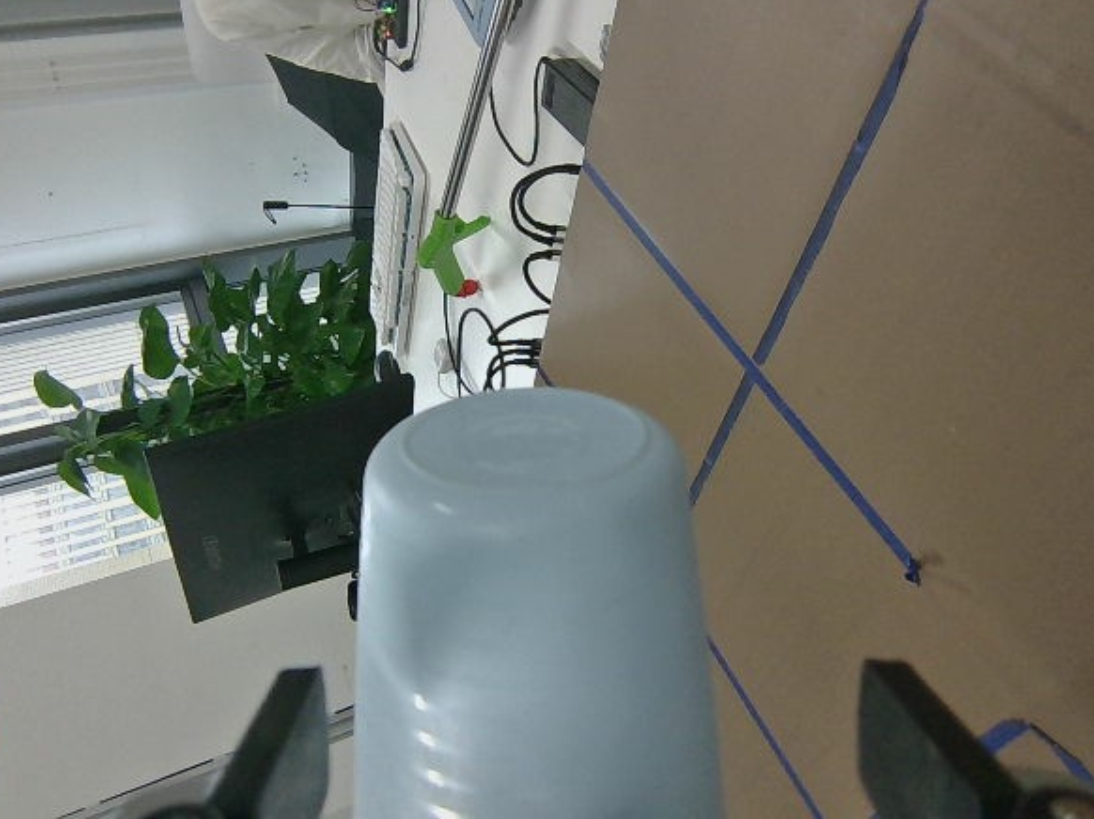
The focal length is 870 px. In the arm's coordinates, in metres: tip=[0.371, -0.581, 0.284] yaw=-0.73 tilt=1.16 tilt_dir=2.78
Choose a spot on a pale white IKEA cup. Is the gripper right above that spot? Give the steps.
Pale white IKEA cup: pixel (532, 682)
Spot straight below the gripper: (587, 682)
Offset right in the image ≈ 0.007 m (measured parallel to the ground, though from here the point appears left of the landing spot)
Offset up in the image ≈ 0.013 m
Image right, in the arm's axes = (cos(yaw), sin(yaw)) = (cos(-0.73), sin(-0.73)) = (0.745, -0.667)
Image up, in the arm's axes = (-sin(yaw), cos(yaw)) = (0.667, 0.745)
Move = offset right × image right + offset up × image up = 0.007 × (0.745, -0.667) + 0.013 × (0.667, 0.745) = (0.014, 0.005) m
New position = tip + move = (0.371, -0.581) + (0.014, 0.005) = (0.385, -0.576) m
Length of the move = √(0.014² + 0.005²) = 0.015 m
Lined up (within 0.02 m)? 0.015 < 0.02, so yes
